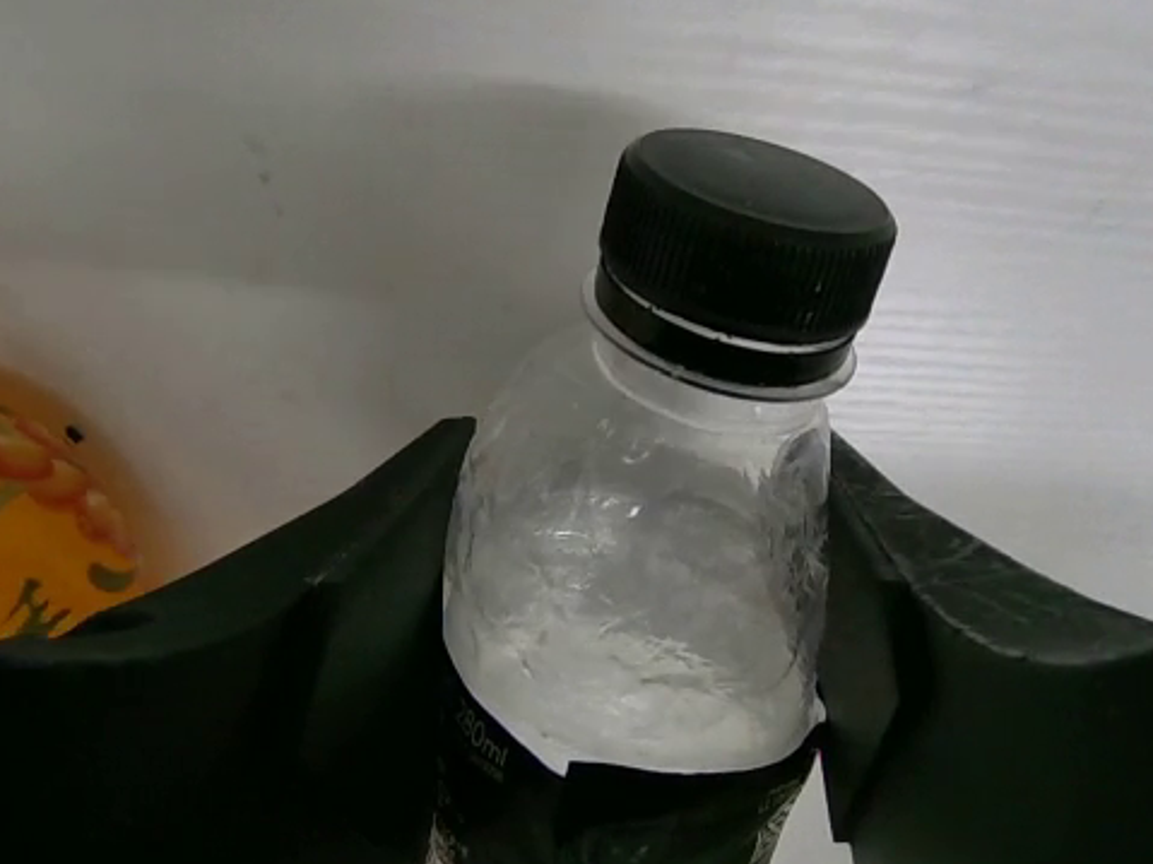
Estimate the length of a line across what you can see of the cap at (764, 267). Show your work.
True size ~ 3.2 cm
Endpoints: (604, 214), (872, 303)
Apparent size = sqrt((872 - 604)**2 + (303 - 214)**2) = 282 px
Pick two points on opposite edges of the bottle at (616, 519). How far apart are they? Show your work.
True size ~ 4.7 cm
Endpoints: (458, 495), (822, 552)
Apparent size = sqrt((822 - 458)**2 + (552 - 495)**2) = 368 px
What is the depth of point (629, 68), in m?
0.14
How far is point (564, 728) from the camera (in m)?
0.10
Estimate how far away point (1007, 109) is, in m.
0.15
